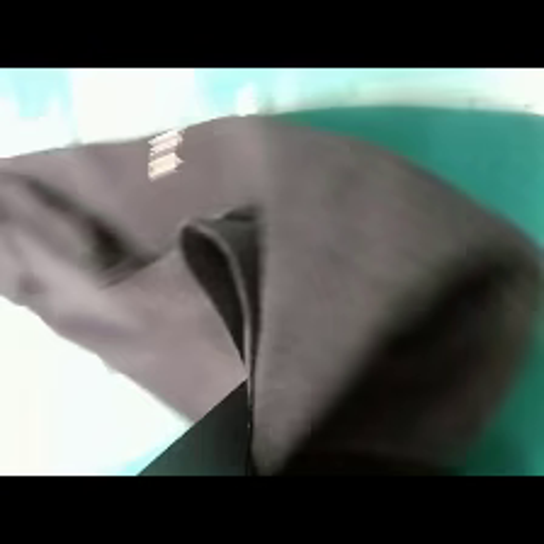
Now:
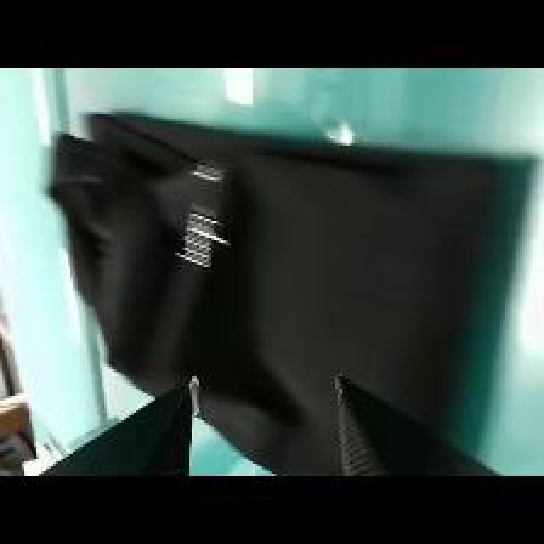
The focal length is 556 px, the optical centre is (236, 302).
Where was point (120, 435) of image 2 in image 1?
on the gripper
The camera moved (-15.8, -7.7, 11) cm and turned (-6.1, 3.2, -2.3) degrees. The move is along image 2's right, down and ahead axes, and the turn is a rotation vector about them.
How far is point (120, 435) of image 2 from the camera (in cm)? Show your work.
Match in image 1: it moves with the camera, so can't triangulate
Estimated depth ≈ 12.6 cm
